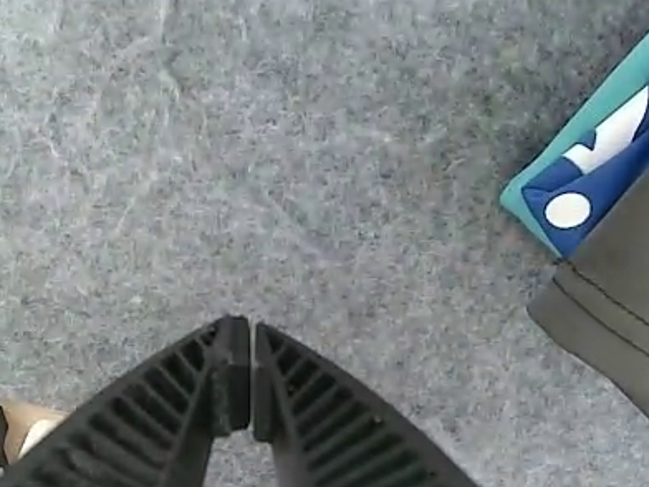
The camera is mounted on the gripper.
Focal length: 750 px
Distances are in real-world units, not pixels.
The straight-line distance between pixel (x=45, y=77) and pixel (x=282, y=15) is 0.070m.
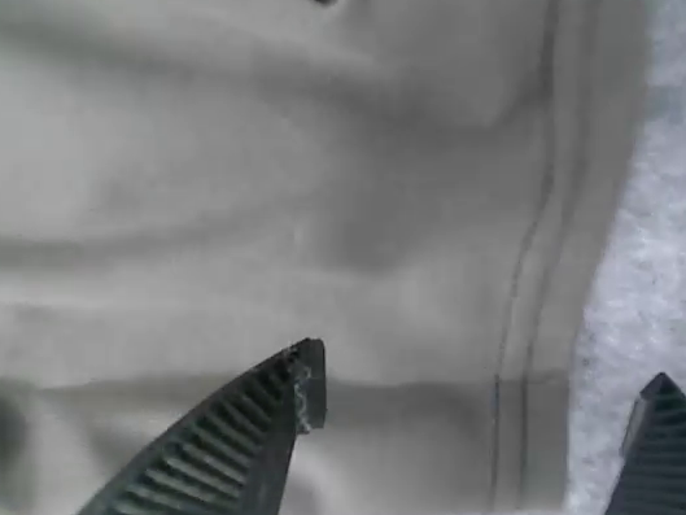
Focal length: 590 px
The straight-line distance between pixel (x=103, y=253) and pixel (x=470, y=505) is 0.135m.
